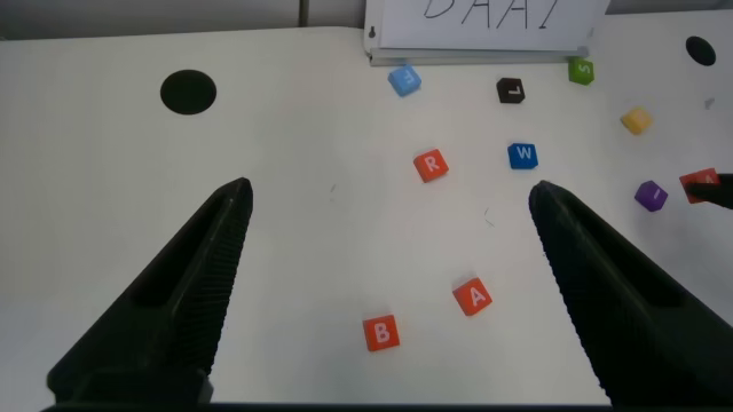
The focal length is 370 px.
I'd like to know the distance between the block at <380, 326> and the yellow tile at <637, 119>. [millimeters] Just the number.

468

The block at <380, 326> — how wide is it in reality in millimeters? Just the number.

31

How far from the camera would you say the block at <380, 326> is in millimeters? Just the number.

361

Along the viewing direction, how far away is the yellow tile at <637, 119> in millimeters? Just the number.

516

